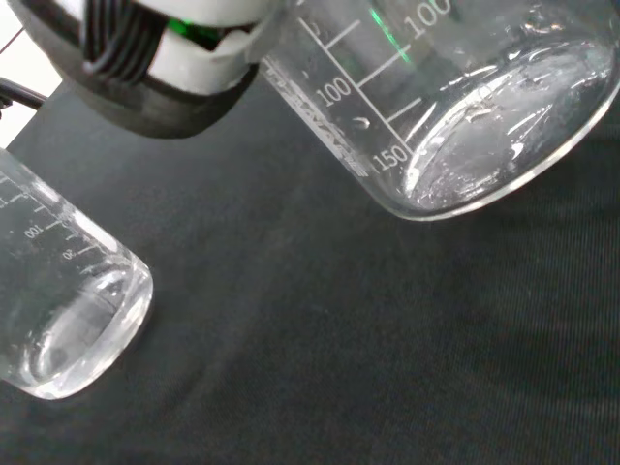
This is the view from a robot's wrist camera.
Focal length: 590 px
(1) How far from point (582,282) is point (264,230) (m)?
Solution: 0.117
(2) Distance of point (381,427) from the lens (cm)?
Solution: 13.3
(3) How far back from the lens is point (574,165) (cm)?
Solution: 15.1
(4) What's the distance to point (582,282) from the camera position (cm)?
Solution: 12.8
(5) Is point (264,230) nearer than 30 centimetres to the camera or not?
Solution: Yes.
